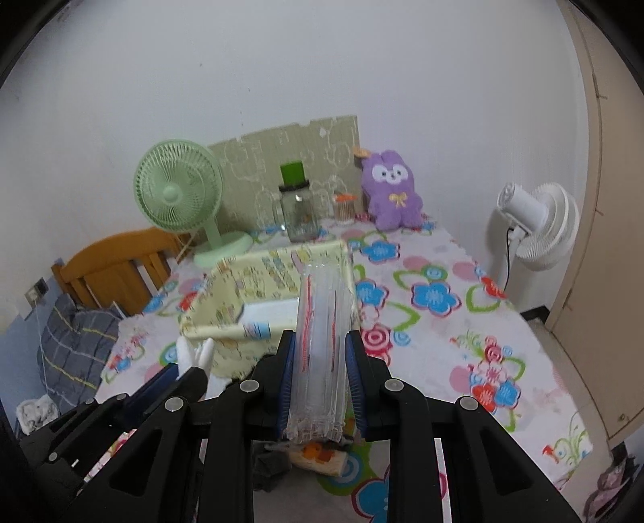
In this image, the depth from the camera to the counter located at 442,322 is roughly 317 mm.
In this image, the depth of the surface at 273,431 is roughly 65 mm.
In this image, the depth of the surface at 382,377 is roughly 84 mm.
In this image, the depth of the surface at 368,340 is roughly 317 mm.
